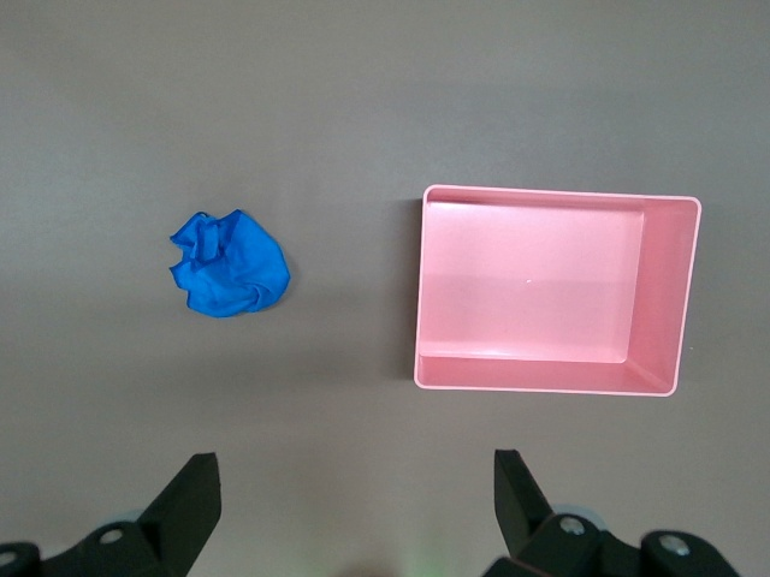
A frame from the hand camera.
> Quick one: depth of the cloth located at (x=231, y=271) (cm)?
~62.0 cm
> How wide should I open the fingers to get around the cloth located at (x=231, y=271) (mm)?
~151 mm
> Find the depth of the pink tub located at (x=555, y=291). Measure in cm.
~64.2 cm
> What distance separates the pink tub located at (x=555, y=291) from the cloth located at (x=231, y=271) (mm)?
~441 mm
